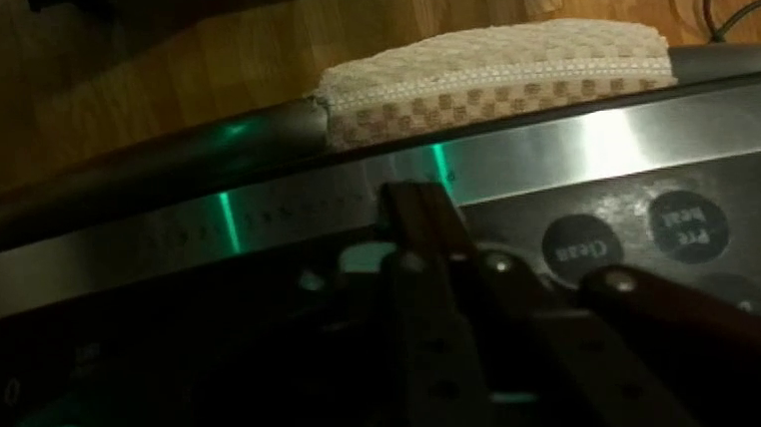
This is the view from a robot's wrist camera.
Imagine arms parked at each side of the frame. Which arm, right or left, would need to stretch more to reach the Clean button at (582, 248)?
left
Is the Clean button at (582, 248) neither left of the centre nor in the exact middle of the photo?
yes
